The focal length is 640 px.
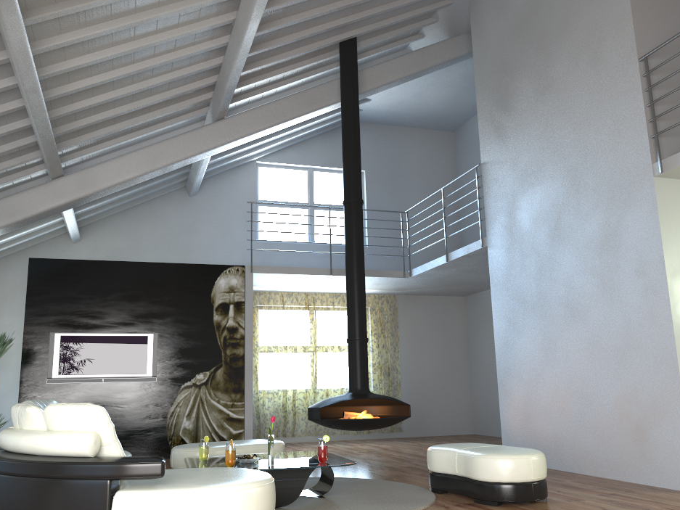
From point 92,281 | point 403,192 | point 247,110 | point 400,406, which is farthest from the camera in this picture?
point 403,192

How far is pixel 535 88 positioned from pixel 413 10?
216cm

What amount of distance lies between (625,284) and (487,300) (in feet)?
18.8

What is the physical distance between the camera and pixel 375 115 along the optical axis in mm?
11918

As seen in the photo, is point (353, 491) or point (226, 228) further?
point (226, 228)

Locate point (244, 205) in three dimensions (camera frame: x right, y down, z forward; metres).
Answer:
(-1.66, -0.85, 11.12)

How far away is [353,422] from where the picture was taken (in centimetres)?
676

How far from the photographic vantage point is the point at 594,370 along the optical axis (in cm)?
596

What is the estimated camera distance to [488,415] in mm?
11184

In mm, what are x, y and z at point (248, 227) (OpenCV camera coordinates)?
(-1577, -475, 11066)

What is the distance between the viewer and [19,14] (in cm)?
413

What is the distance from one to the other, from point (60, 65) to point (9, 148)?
4.71 feet

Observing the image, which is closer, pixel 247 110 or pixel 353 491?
pixel 353 491

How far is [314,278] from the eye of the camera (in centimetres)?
981

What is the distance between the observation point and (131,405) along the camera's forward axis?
8335mm

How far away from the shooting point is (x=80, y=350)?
823 centimetres

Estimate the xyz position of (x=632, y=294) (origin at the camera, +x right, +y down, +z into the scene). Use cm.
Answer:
(251, 34, 556)

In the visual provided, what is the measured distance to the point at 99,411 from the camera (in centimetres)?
327

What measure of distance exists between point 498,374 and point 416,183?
218 inches

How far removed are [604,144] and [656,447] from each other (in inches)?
105

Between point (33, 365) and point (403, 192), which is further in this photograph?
point (403, 192)

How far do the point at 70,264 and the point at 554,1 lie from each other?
6646 mm

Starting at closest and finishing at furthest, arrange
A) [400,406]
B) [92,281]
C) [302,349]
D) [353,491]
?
1. [353,491]
2. [400,406]
3. [92,281]
4. [302,349]
